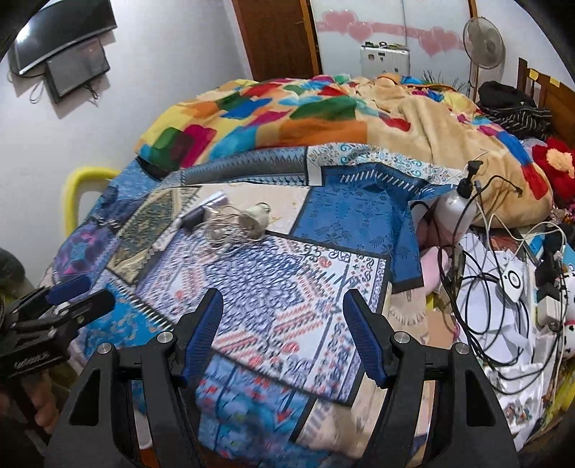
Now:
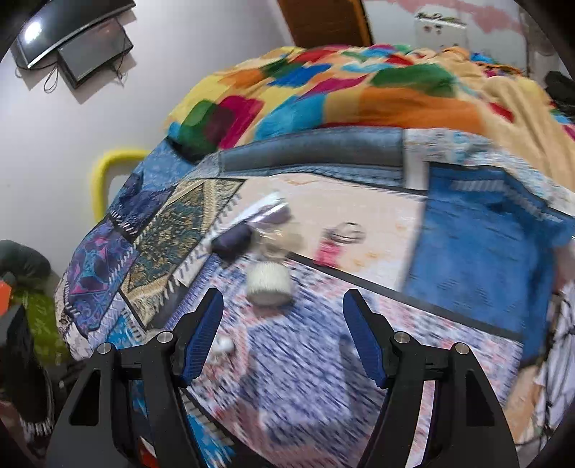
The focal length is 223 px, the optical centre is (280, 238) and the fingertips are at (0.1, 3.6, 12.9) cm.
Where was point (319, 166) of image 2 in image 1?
[252, 177]
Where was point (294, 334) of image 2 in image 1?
[229, 263]
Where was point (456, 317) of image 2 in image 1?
[328, 245]
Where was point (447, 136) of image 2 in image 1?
[335, 148]
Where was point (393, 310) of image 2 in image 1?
[287, 244]
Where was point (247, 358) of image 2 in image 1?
[201, 282]
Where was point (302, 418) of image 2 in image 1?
[235, 311]
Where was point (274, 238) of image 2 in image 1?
[218, 216]
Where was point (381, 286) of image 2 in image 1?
[279, 232]
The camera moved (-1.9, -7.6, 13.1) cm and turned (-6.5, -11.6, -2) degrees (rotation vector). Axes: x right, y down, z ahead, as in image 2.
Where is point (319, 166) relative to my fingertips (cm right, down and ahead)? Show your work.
In image 1: (252, 177)
Lens distortion: too large to triangulate
Estimated depth ≈ 32.0 cm
Right of the camera ≈ 5.8 cm
Down from the camera ≈ -10.8 cm
From the fingertips = (right, down, depth) - fingertips = (5.8, -10.8, 32.0) - (0.1, 3.6, 12.9) = (5.7, -14.4, 19.1) cm
Between the fingers? no
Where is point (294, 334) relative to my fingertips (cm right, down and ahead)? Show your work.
In image 1: (229, 263)
Lens distortion: small
Without the rotation = (229, 263) rotated by (6.5, 11.6, 2) degrees = (275, 236)
Parallax in y = 236 - 334 = -98 px
Pixels from centre = 236 - 238 = -2 px
Depth = (focal length × move down - pixels from centre × move ahead) / parallax = (223 × (-7.6) - (-2) × 13.1) / (-98) = (-1694.8 - (-26.2)) / (-98) = -1668.6 / (-98) = 17.0 cm
Right of the camera ≈ 1.1 cm
Down from the camera ≈ 7.8 cm
From the fingertips = (right, down, depth) - fingertips = (1.1, 7.8, 17.0) - (0.1, 3.6, 12.9) = (1.0, 4.2, 4.1) cm
Between the fingers? no
